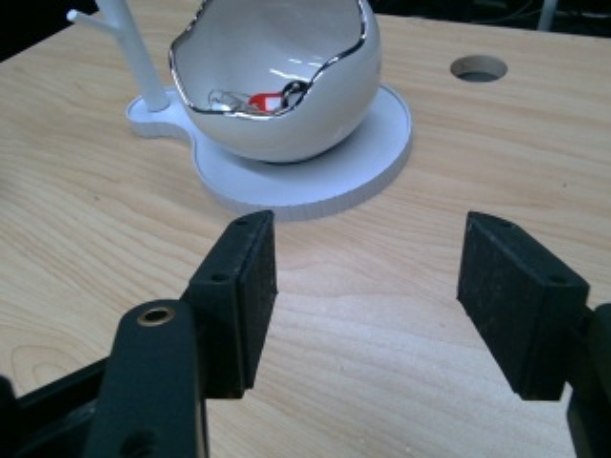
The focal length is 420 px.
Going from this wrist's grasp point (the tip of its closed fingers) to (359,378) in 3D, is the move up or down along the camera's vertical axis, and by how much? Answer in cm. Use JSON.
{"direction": "down", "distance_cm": 6.5}

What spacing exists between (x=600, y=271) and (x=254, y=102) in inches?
9.63

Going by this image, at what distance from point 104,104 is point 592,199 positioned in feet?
1.429

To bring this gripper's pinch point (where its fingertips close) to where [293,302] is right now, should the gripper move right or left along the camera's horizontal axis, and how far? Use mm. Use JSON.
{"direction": "left", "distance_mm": 23}

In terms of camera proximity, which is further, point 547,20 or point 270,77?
point 547,20

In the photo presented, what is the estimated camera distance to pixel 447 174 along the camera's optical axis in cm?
28.1

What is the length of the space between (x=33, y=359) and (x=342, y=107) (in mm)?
226

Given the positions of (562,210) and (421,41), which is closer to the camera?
(562,210)

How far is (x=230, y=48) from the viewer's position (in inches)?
12.02

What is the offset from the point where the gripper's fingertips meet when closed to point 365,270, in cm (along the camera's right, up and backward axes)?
(1.9, -1.5, -12.9)

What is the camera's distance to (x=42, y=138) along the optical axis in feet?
1.321

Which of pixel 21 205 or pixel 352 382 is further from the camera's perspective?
pixel 21 205

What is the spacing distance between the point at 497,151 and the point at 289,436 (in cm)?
23.0

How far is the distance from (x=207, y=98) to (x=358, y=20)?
11.4cm

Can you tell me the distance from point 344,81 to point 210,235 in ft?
0.430

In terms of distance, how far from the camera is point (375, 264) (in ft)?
0.795

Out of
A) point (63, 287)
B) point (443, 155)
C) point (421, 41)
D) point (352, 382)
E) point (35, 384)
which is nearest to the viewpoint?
point (352, 382)

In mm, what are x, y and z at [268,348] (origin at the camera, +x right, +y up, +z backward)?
(-19, -63, -220)

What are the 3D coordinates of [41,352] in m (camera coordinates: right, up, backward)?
(-0.149, -0.070, -0.243)

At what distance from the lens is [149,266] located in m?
0.272

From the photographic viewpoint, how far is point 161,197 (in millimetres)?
315

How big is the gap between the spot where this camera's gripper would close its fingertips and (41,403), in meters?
0.076

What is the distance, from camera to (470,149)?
0.294 metres

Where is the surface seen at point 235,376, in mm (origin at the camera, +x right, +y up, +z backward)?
(-13, -27, -78)

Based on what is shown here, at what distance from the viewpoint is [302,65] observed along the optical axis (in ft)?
1.040

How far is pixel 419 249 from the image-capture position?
0.244 meters

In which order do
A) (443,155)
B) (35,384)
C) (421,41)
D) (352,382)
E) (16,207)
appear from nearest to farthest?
(352,382), (35,384), (443,155), (16,207), (421,41)
